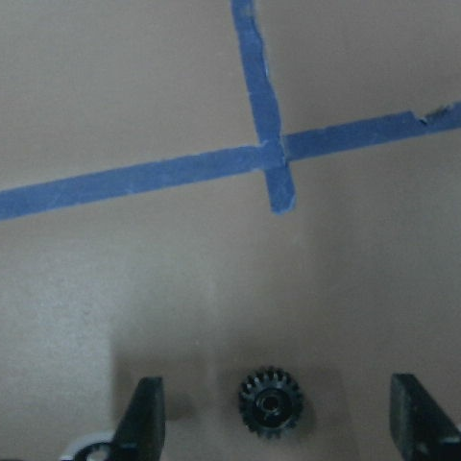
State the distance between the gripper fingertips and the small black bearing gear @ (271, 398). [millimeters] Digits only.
4

